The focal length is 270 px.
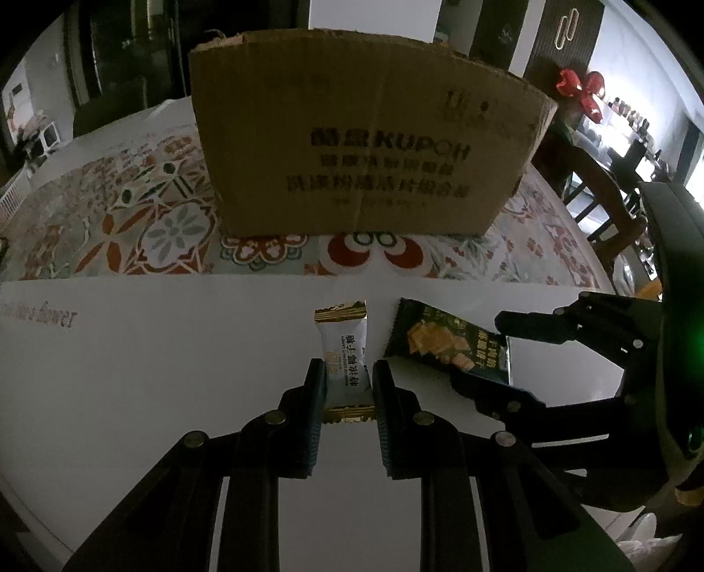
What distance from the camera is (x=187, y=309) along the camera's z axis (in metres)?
0.166

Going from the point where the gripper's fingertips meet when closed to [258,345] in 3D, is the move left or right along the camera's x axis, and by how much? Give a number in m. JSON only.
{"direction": "left", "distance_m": 0.055}

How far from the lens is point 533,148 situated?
0.456 ft

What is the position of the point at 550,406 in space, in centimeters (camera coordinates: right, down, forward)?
(15.2, 8.1, 15.1)

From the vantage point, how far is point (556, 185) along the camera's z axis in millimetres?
466

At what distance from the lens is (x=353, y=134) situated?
0.438 feet

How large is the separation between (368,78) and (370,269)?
5.12 inches

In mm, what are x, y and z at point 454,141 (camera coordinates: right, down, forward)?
(66, -99, 139)

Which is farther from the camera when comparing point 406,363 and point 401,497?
point 406,363

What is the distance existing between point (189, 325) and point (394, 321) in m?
0.138

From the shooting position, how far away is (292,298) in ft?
0.585

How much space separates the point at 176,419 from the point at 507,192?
0.284 metres

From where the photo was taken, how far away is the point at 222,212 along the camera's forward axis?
0.172 m

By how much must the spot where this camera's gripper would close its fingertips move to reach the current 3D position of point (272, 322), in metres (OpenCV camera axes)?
(-0.049, -0.020, 0.038)

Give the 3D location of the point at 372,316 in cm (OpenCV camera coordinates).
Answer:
(1.5, 1.1, 17.7)

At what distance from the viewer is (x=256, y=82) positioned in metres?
0.097

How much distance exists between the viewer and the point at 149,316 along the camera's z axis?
0.521ft

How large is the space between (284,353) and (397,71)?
0.172 metres

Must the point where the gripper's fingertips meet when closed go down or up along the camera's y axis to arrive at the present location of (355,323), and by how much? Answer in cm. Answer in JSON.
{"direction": "up", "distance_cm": 2.4}

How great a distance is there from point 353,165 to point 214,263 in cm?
12.4

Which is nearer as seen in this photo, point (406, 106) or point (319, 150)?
point (406, 106)

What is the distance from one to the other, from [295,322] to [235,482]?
12.5cm

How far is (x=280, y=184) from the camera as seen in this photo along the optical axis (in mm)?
159

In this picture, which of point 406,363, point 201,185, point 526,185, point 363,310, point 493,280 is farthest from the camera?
point 526,185

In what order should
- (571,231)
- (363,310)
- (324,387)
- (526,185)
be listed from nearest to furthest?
(324,387), (363,310), (571,231), (526,185)

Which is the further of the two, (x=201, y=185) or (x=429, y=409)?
(x=201, y=185)

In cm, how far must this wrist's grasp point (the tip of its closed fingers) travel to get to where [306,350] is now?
4.0
